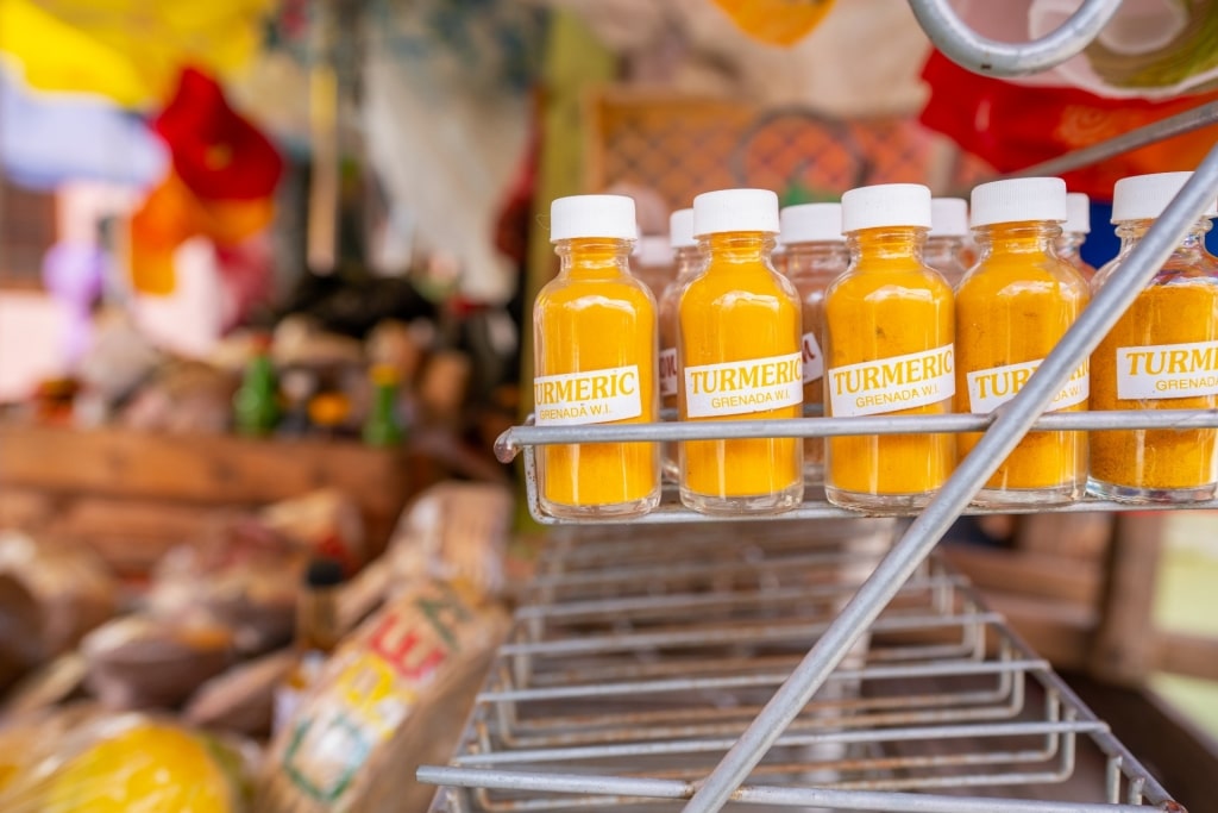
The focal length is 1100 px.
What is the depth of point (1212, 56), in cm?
30.9
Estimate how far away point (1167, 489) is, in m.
0.273
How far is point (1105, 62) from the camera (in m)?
0.336
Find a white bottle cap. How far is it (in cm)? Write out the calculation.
Location: (1019, 201)
Edges: (971, 207), (1065, 197)
Span in pixels = sqrt((1065 - 971)^2 + (207 - 197)^2) = 95 px
Physical span ≈ 2.3 cm
Depth = focal length * physical span / span in pixels = 1100 * 2.3 / 95 = 26.6 cm
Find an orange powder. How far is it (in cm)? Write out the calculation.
Location: (740, 335)
Edges: (738, 235), (742, 495)
Span in pixels = sqrt((742 - 738)^2 + (495 - 235)^2) = 260 px
Physical span ≈ 6.7 cm
Depth = focal length * physical span / span in pixels = 1100 * 6.7 / 260 = 28.3 cm
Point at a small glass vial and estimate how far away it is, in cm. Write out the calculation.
Location: (1019, 337)
Edges: (1015, 179), (1029, 505)
Span in pixels = sqrt((1029 - 1015)^2 + (505 - 179)^2) = 326 px
Physical span ≈ 8.2 cm
Depth = focal length * physical span / span in pixels = 1100 * 8.2 / 326 = 27.7 cm
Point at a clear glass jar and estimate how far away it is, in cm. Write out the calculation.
Location: (889, 352)
Edges: (885, 511), (889, 185)
Span in pixels = sqrt((889 - 885)^2 + (511 - 185)^2) = 326 px
Physical span ≈ 8.2 cm
Depth = focal length * physical span / span in pixels = 1100 * 8.2 / 326 = 27.7 cm
